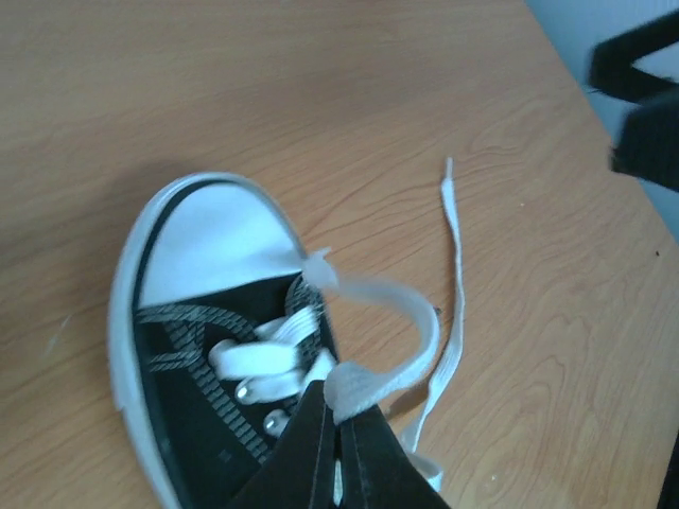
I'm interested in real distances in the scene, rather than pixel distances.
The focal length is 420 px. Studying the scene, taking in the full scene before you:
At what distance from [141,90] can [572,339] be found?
358mm

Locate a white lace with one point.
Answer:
[387, 302]

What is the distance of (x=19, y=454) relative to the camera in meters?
0.145

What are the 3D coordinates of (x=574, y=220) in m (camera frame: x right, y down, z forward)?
(0.237, -0.036, 0.408)

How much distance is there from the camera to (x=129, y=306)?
0.502ft

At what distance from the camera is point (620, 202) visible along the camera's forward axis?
0.480 metres

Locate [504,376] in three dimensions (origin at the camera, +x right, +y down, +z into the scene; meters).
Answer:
(0.116, 0.083, 0.284)

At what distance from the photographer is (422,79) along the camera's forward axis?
13.91 inches

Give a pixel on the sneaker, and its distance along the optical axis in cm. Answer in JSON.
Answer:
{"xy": [201, 350], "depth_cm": 15.2}

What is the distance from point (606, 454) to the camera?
313 mm

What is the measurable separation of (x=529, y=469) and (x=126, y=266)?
0.270 metres

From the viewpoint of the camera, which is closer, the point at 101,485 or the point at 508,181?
the point at 101,485

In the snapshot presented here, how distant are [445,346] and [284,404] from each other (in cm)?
14.2

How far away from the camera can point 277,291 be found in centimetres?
16.9

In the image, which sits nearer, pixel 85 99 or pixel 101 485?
pixel 101 485

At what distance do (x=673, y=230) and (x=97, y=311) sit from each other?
70.5 cm

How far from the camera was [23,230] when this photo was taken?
0.552 feet

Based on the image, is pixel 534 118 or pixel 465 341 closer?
pixel 465 341

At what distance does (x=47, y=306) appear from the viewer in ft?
0.537
